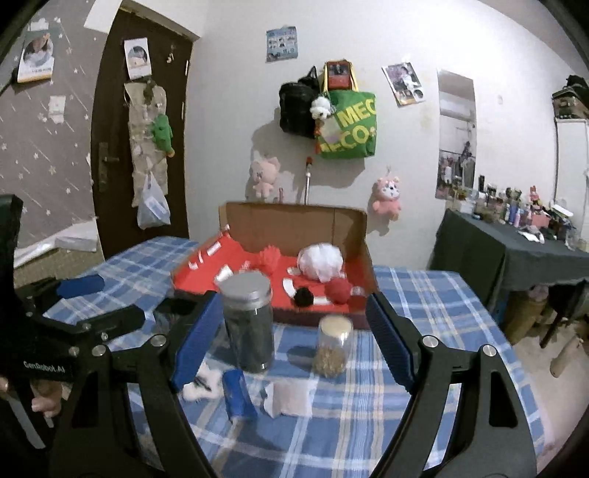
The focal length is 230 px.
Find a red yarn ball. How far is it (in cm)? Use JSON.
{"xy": [338, 289], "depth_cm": 39.7}
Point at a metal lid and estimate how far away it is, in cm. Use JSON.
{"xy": [246, 291], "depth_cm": 22.0}
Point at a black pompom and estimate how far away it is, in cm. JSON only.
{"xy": [303, 298], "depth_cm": 37.8}
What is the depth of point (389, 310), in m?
0.092
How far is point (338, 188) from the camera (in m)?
1.344
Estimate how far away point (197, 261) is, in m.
0.456
